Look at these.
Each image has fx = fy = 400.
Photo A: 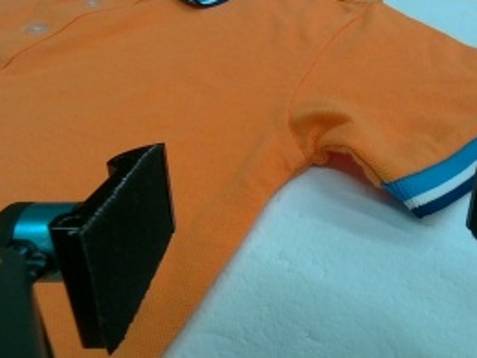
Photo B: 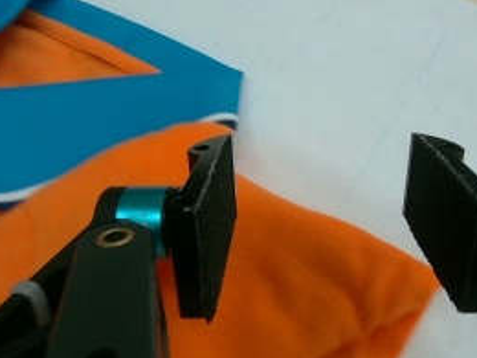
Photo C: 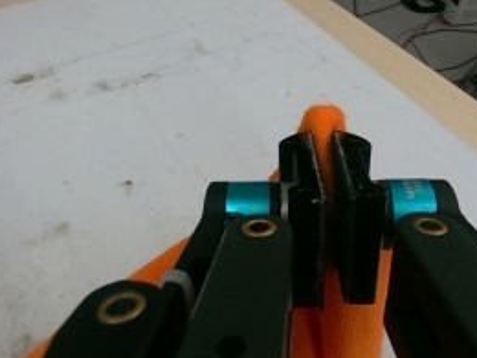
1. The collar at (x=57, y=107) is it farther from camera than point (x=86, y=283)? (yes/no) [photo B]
yes
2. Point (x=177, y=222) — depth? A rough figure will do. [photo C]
I'd estimate 0.27 meters.
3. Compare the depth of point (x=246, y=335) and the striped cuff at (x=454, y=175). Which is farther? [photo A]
The striped cuff at (x=454, y=175).
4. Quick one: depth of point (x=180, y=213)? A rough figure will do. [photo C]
Maybe 0.28 meters.
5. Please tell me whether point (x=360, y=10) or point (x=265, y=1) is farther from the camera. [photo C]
It's point (x=360, y=10).
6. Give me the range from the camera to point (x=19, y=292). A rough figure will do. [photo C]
Estimated at 0.25 meters.
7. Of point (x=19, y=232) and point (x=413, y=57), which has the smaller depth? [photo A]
Point (x=19, y=232), it seems.
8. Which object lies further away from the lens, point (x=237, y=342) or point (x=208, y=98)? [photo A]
Point (x=208, y=98), I'd say.
